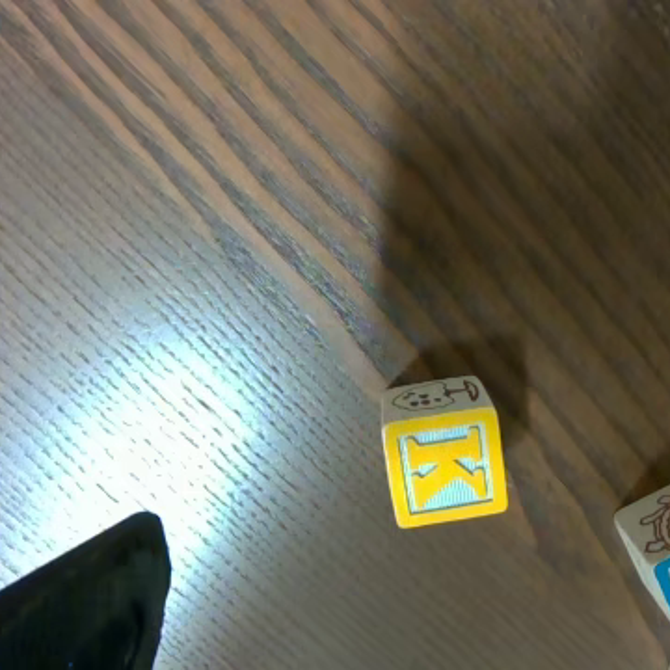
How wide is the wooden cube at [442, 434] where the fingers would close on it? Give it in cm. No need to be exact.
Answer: Around 3 cm across.
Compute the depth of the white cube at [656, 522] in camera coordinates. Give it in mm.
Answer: The white cube at [656, 522] sits about 183 mm away.
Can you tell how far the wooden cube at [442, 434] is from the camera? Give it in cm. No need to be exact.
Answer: Approximately 15 cm.
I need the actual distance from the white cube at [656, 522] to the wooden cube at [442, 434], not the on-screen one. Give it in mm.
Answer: Looks like 79 mm.
